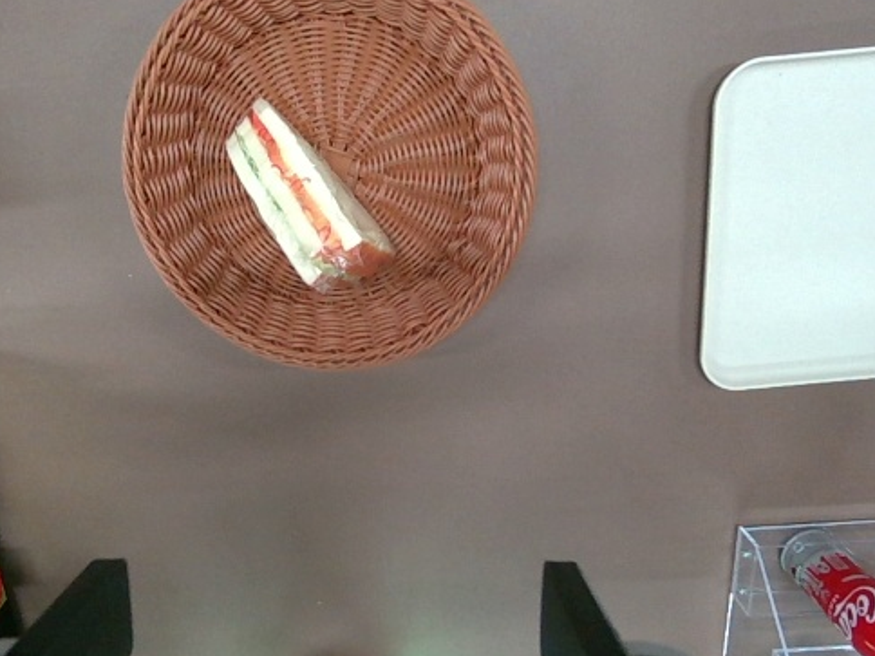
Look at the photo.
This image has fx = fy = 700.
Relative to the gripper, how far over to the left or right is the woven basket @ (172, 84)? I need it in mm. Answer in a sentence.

Relative to the jaws, the side-to-side position of the woven basket @ (172, 84) is 140 millimetres to the left.

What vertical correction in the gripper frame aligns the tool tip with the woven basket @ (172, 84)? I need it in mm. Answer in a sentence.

In the end effector's frame, the vertical correction needed to align with the woven basket @ (172, 84) is 180 millimetres up.

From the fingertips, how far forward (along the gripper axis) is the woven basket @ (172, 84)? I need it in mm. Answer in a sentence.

Counting only the direction the gripper points, the woven basket @ (172, 84) is ahead of the jaw tips by 361 millimetres.

